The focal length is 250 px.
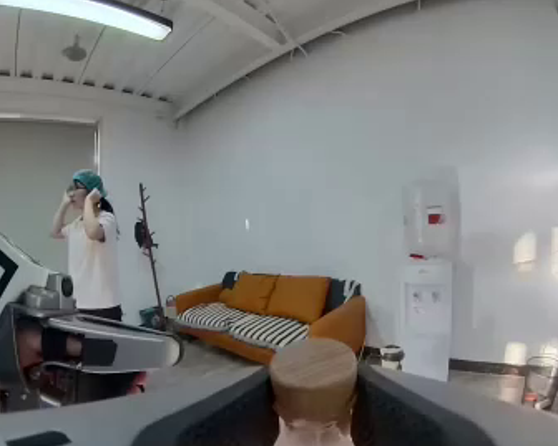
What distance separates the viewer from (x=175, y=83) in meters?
2.86

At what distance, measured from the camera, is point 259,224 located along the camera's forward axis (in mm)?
2542

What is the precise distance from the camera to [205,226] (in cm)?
319.2

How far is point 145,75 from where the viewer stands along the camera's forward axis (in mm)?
2557

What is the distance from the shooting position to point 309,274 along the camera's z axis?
217.2 centimetres

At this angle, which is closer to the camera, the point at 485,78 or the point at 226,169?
the point at 485,78

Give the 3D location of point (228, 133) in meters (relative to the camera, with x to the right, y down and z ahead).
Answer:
(-0.587, -1.022, 2.823)

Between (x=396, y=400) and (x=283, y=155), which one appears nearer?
(x=396, y=400)

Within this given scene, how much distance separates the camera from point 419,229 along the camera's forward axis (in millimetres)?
1328

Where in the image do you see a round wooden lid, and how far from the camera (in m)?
(314, 378), 0.078 m

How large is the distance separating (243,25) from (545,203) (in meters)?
2.52

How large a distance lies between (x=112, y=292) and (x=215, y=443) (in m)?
1.71

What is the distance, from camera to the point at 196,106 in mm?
3270

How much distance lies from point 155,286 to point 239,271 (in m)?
1.06

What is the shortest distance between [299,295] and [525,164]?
185.4 centimetres

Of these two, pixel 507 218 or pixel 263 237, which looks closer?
pixel 507 218

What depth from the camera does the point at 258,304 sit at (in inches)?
84.58

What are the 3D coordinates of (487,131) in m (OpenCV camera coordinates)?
(1.290, -0.617, 1.225)
